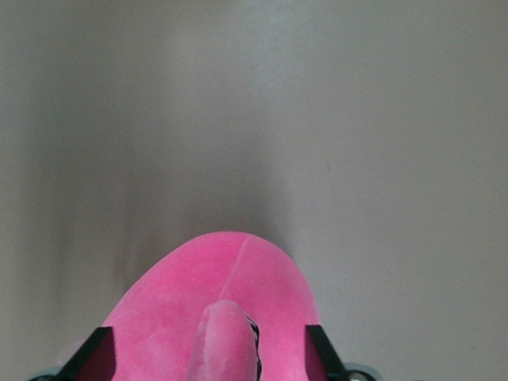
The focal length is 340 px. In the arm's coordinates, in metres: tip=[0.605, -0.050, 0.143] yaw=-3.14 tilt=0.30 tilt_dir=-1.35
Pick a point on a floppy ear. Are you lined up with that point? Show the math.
Floppy ear: pixel (223, 357)
Spot straight below the gripper: (215, 325)
Error right in the picture: about 0.006 m
Error up in the picture: about -0.016 m
Picture right, in the arm's axes = (cos(yaw), sin(yaw)) = (cos(-3.14), sin(-3.14)) = (-1.000, -0.002)
Picture up, in the arm's axes = (-sin(yaw), cos(yaw)) = (0.002, -1.000)
Move = error right * picture right + error up * picture up = 0.006 * (-1.000, -0.002) + (-0.016) * (0.002, -1.000) = (-0.006, 0.016) m
New position = tip + move = (0.605, -0.050) + (-0.006, 0.016) = (0.599, -0.034) m
Length of the move = sqrt((-0.006)^2 + 0.016^2) = 0.017 m
Lined up (within 0.02 m)? 0.017 < 0.02, so yes
